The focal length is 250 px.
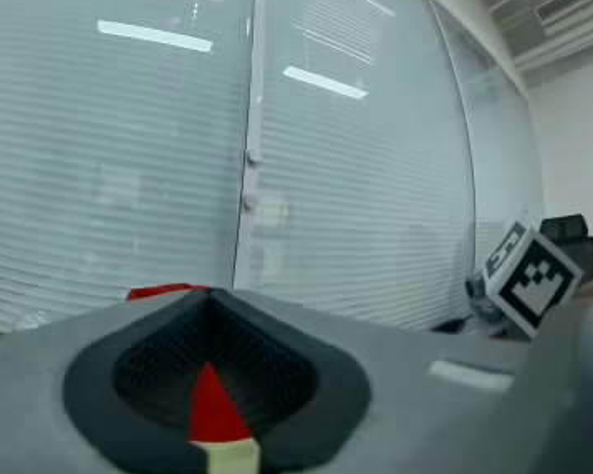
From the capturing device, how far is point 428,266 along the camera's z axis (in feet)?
2.967

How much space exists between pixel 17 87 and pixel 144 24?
12.54 inches

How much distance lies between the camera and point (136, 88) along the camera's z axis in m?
0.363

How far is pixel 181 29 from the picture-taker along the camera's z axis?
395 millimetres

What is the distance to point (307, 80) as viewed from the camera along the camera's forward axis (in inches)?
23.11

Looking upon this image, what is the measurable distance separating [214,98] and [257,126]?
4.52 inches

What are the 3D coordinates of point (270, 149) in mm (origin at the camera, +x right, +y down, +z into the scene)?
(-51, -193, 539)

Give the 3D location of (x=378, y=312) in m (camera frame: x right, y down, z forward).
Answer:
(0.242, 0.221, 0.773)

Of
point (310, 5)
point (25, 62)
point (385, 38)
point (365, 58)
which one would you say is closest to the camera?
point (25, 62)

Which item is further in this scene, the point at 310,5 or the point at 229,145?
the point at 310,5

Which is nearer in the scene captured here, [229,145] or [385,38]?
[229,145]

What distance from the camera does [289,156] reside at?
0.566 m

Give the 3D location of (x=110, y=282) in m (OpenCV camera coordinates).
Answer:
(-0.330, 0.104, 0.384)

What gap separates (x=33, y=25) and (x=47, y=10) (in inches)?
2.01

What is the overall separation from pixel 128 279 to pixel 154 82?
0.408m

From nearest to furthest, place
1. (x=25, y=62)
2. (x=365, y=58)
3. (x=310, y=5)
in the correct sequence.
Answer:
(x=25, y=62)
(x=310, y=5)
(x=365, y=58)

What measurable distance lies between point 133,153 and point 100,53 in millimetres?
239

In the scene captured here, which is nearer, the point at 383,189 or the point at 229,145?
the point at 229,145

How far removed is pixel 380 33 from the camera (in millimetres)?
768

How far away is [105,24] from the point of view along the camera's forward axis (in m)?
0.295

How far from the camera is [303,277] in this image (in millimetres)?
613

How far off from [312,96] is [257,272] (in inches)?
17.98

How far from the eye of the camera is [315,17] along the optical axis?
1.975 feet
